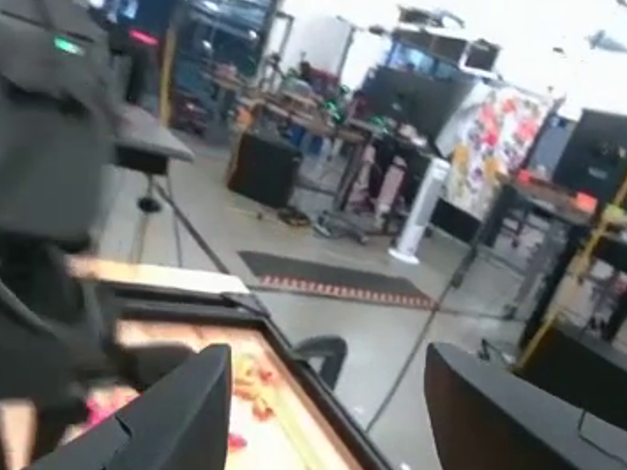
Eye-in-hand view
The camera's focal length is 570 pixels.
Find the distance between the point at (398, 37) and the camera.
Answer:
Approximately 16.7 ft
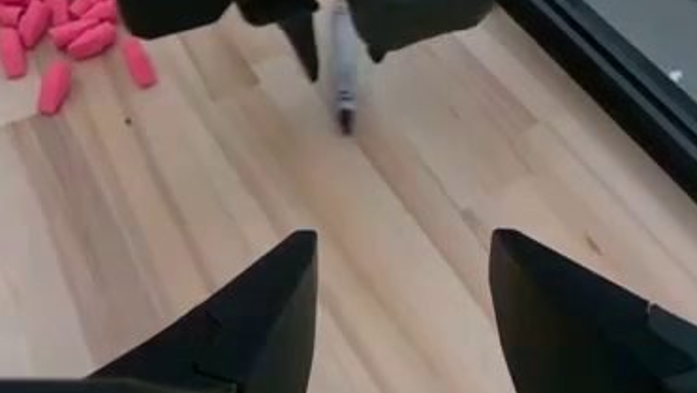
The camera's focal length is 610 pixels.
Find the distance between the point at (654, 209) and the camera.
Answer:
Approximately 1.0 ft
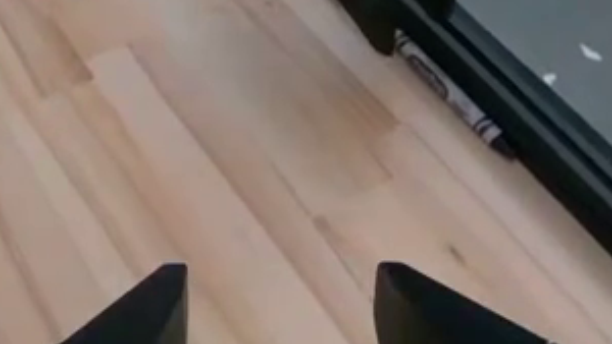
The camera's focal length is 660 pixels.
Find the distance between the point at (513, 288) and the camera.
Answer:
Approximately 0.9 ft
